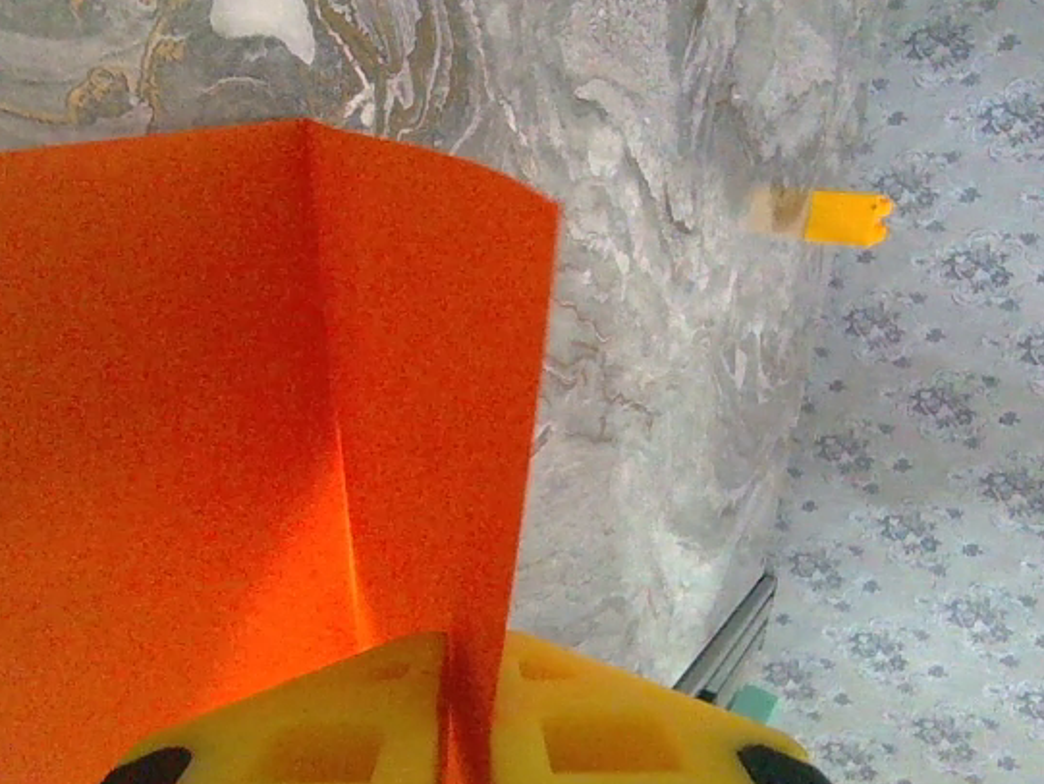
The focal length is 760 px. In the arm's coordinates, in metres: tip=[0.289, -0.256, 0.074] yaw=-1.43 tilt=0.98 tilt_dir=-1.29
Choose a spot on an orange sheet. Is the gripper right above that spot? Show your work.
Orange sheet: at (182, 398)
Where the gripper would land: (188, 547)
Gap right in the image ≈ 0.003 m
Gap up in the image ≈ 0.025 m
Image right, in the arm's axes = (cos(yaw), sin(yaw)) = (cos(-1.43), sin(-1.43)) = (0.140, -0.990)
Image up, in the arm's axes = (-sin(yaw), cos(yaw)) = (0.990, 0.140)
Move = gap right * image right + gap up * image up = 0.003 * (0.140, -0.990) + 0.025 * (0.990, 0.140) = (0.025, 0.001) m
New position = tip + move = (0.289, -0.256) + (0.025, 0.001) = (0.314, -0.255) m
Length of the move = sqrt(0.025^2 + 0.001^2) = 0.025 m
Lined up (within 0.02 m)? 0.025 >= 0.02, so no
